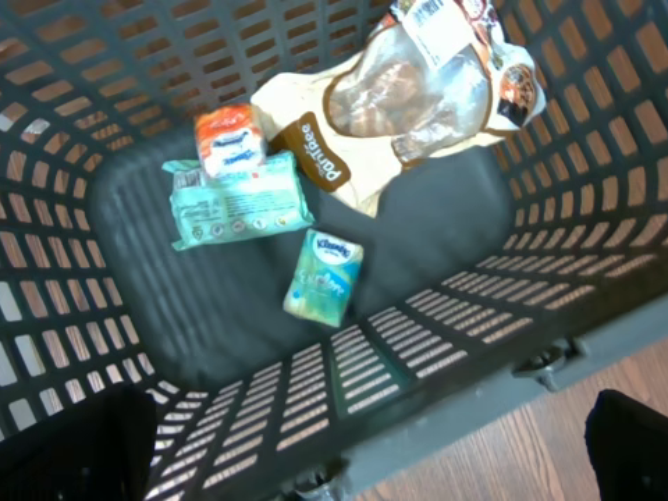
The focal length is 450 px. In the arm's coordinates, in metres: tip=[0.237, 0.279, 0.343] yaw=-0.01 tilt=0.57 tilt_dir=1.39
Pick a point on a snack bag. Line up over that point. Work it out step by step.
Snack bag: pixel (436, 92)
Going straight down, the gripper lands at: (326, 325)
Gap right in the picture ~ 0.077 m
Gap up in the picture ~ 0.179 m
Picture right, in the arm's axes = (cos(yaw), sin(yaw)) = (cos(-0.01), sin(-0.01)) = (1.000, -0.010)
Picture up, in the arm's axes = (-sin(yaw), cos(yaw)) = (0.010, 1.000)
Move = gap right * picture right + gap up * picture up = 0.077 * (1.000, -0.010) + 0.179 * (0.010, 1.000) = (0.079, 0.178) m
Target = tip + move = (0.237, 0.279) + (0.079, 0.178) = (0.316, 0.457) m
Length of the move = sqrt(0.079**2 + 0.178**2) = 0.195 m
Lined up before the move (within 0.02 m)? 0.195 >= 0.02, so no
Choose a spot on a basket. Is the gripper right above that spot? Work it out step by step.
Basket: pixel (560, 242)
Going straight down, the gripper lands at: (326, 325)
Gap right in the picture ~ 0.167 m
Gap up in the picture ~ 0.066 m
Picture right, in the arm's axes = (cos(yaw), sin(yaw)) = (cos(-0.01), sin(-0.01)) = (1.000, -0.010)
Picture up, in the arm's axes = (-sin(yaw), cos(yaw)) = (0.010, 1.000)
Move = gap right * picture right + gap up * picture up = 0.167 * (1.000, -0.010) + 0.066 * (0.010, 1.000) = (0.168, 0.064) m
Target = tip + move = (0.237, 0.279) + (0.168, 0.064) = (0.405, 0.343) m
Length of the move = sqrt(0.168**2 + 0.064**2) = 0.180 m
Lined up (within 0.02 m)? 0.180 >= 0.02, so no
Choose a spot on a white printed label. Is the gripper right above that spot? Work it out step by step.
White printed label: pixel (436, 25)
Going straight down, the gripper lands at: (326, 325)
Gap right in the picture ~ 0.072 m
Gap up in the picture ~ 0.219 m
Picture right, in the arm's axes = (cos(yaw), sin(yaw)) = (cos(-0.01), sin(-0.01)) = (1.000, -0.010)
Picture up, in the arm's axes = (-sin(yaw), cos(yaw)) = (0.010, 1.000)
Move = gap right * picture right + gap up * picture up = 0.072 * (1.000, -0.010) + 0.219 * (0.010, 1.000) = (0.074, 0.218) m
Target = tip + move = (0.237, 0.279) + (0.074, 0.218) = (0.311, 0.497) m
Length of the move = sqrt(0.074**2 + 0.218**2) = 0.230 m
Lined up (within 0.02 m)? 0.230 >= 0.02, so no
